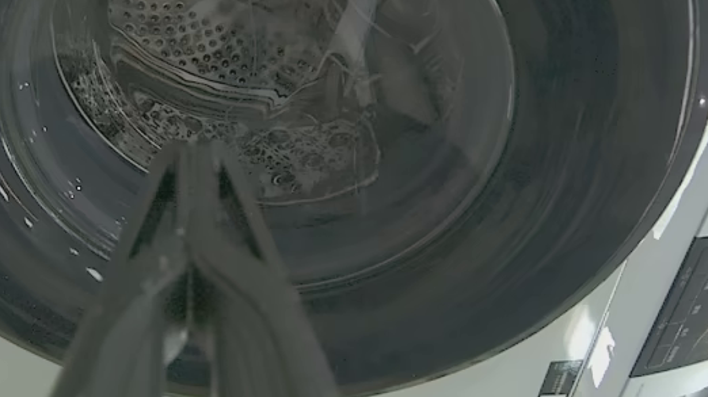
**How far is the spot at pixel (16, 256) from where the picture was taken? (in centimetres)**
Roughly 42.5 cm

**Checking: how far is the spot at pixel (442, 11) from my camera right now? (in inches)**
Roughly 14.9 in

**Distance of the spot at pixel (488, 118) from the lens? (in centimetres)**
Roughly 41.6 cm

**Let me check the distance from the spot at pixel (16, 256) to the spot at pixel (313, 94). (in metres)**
Roughly 0.233 m

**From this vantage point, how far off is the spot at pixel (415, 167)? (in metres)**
Roughly 0.456 m

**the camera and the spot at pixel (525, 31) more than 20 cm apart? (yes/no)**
Yes

